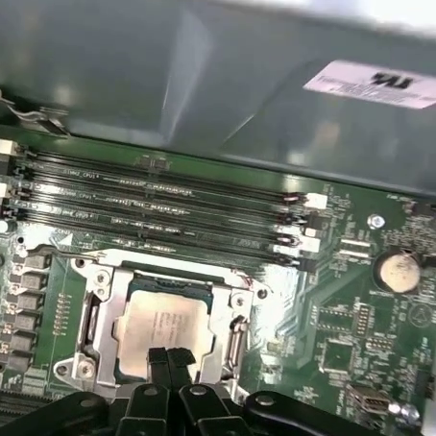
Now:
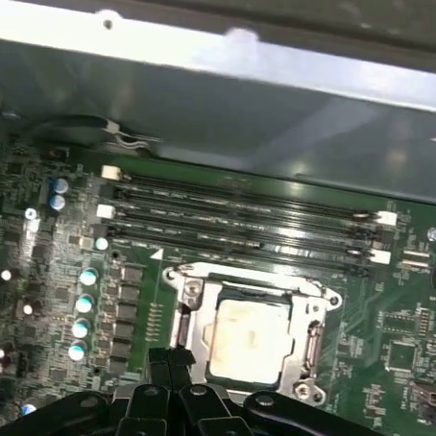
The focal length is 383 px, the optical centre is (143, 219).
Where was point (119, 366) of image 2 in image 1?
[22, 362]
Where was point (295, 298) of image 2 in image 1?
[216, 290]
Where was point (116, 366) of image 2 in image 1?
[19, 362]
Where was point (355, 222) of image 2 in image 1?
[286, 206]
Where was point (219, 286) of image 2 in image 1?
[130, 276]
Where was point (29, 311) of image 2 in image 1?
out of view
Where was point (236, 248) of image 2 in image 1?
[153, 233]
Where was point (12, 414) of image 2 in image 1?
out of view
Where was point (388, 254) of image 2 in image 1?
[319, 241]
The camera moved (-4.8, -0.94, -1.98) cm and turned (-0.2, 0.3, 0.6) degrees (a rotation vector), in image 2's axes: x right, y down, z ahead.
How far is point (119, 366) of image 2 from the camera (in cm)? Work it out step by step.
In image 1: (22, 362)
Lens distortion: small
Corrected for the turn = (22, 362) rotated by (0.2, -0.3, -0.6) degrees = (21, 362)
Parallax in x = 21 − 119 = -98 px
Pixels from centre = 21 − 143 = -122 px
Depth = (focal length × move right − pixels from centre × move ahead) ÷ parallax = (383 × (-4.8) − (-122) × (-1.98)) ÷ (-98) = (-1838.4 − 241.56) ÷ (-98) = -2079.96 ÷ (-98) = 21.2 cm
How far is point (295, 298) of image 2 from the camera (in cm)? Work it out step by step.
In image 1: (216, 290)
Lens distortion: small
Corrected for the turn = (216, 290) rotated by (0.2, -0.3, -0.6) degrees = (215, 288)
Parallax in x = 215 − 295 = -80 px
Pixels from centre = 215 − 143 = 72 px
Depth = (focal length × move right − pixels from centre × move ahead) ÷ parallax = (383 × (-4.8) − 72 × (-1.98)) ÷ (-80) = (-1838.4 − (-142.56)) ÷ (-80) = -1695.84 ÷ (-80) = 21.2 cm
